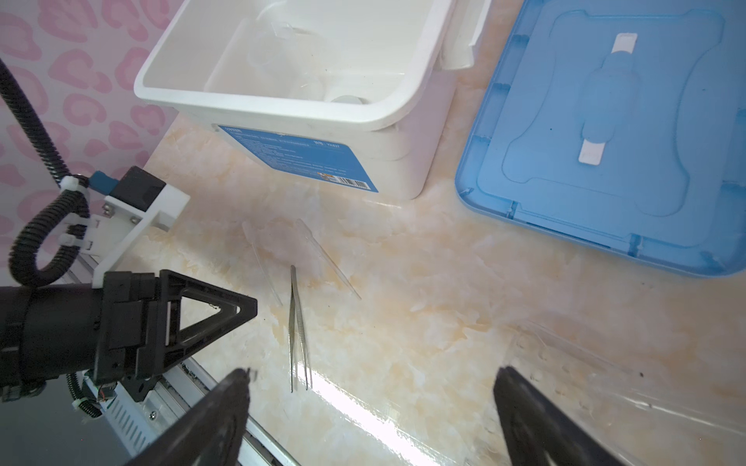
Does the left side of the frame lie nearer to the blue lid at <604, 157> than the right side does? no
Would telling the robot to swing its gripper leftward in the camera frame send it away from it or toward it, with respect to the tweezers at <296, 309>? toward it
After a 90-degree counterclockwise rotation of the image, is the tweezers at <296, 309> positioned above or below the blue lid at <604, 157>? below
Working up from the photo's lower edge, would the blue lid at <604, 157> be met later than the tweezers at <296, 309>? yes
